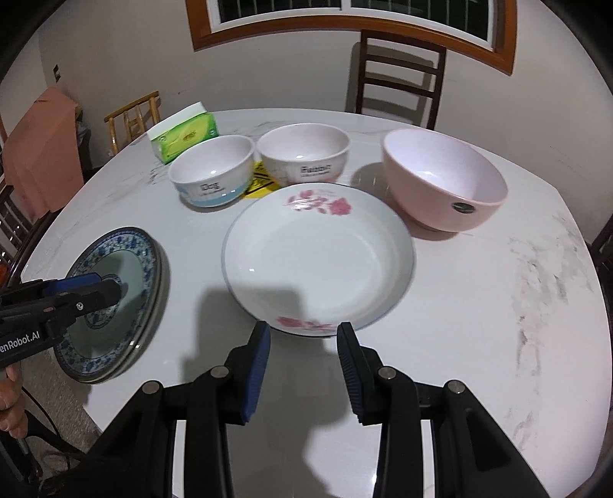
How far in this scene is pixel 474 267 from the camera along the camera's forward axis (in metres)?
0.212

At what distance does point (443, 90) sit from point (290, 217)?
1.053 metres

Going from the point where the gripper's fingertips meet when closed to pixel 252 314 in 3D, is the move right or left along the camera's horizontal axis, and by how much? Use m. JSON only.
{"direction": "left", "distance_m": 0.038}

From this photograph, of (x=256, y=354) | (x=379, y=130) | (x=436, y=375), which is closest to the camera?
(x=256, y=354)

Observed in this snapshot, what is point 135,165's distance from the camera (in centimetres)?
42.1

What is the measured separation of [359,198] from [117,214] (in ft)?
1.289

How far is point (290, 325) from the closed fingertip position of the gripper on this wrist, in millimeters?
44

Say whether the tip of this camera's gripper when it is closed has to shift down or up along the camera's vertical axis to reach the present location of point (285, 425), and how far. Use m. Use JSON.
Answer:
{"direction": "down", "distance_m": 0.077}

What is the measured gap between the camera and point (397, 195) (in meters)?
0.214

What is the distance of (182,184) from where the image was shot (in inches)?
8.88

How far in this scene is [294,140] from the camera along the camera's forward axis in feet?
0.976

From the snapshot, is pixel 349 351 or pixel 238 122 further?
pixel 238 122

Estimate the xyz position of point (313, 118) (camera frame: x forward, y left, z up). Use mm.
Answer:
(453, -25, 327)

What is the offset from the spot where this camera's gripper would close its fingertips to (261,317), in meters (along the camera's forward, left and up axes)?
(0.039, 0.031, -0.002)

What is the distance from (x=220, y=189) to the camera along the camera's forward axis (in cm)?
24.2

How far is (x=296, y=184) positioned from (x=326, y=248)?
0.263 ft

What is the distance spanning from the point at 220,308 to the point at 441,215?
219 mm

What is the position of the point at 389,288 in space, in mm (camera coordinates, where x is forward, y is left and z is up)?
(189, -74, -20)

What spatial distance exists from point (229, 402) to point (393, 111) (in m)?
1.183

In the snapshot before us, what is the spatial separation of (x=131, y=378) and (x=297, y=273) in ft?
0.644

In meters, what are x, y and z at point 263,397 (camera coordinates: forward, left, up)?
(0.154, 0.029, -0.098)

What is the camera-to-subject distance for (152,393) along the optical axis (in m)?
0.059

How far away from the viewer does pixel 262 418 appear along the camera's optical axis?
141 millimetres

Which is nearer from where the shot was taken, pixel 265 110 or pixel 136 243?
pixel 136 243

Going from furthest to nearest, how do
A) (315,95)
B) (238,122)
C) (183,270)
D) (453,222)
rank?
(315,95) → (238,122) → (183,270) → (453,222)

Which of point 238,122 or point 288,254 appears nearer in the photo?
point 288,254

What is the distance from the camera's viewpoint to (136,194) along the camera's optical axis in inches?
13.25
